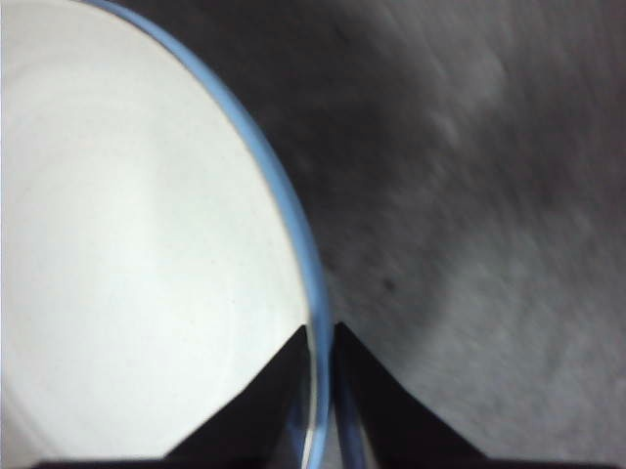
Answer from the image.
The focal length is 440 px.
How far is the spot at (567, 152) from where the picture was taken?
Its depth is about 13.8 cm.
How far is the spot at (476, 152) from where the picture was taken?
Its depth is about 14.7 cm.
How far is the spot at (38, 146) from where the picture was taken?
Its depth is about 16.7 cm.
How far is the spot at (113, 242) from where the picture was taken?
Its depth is about 16.4 cm.
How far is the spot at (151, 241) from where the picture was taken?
Its depth is about 15.8 cm.
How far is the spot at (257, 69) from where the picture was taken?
Its depth is about 17.2 cm.
